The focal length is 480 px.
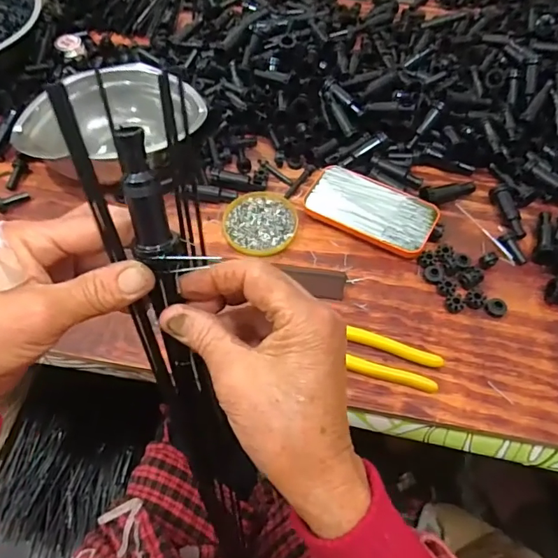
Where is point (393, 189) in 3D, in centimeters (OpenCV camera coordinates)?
(13.3, -10.4, 55.7)

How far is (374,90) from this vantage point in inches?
23.53

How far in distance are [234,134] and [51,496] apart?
80.8 cm

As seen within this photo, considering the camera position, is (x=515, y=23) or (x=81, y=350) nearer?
(x=81, y=350)

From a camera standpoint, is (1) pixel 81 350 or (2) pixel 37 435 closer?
(1) pixel 81 350

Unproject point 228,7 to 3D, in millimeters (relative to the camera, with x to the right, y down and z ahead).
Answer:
(-83, -447, 785)

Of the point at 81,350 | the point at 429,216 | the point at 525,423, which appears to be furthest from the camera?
the point at 429,216

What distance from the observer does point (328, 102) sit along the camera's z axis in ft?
1.991

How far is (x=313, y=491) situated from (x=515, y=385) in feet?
1.006

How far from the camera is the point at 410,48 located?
0.716 metres

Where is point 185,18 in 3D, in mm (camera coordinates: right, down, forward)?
(-150, -418, 764)

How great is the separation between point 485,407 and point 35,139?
0.582 meters

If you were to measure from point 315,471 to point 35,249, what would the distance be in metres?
0.177

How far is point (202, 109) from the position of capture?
579 millimetres

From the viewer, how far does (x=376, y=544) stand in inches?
8.72

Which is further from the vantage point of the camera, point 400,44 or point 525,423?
point 400,44

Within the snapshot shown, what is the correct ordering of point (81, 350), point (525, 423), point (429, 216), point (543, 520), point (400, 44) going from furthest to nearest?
point (543, 520), point (400, 44), point (429, 216), point (81, 350), point (525, 423)

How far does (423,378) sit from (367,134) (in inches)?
12.34

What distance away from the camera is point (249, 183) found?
0.575 m

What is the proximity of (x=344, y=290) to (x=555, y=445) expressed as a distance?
24.0 cm

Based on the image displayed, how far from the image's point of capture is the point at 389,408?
0.443m

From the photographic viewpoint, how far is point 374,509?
22.8cm

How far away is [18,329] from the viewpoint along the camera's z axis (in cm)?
21.9
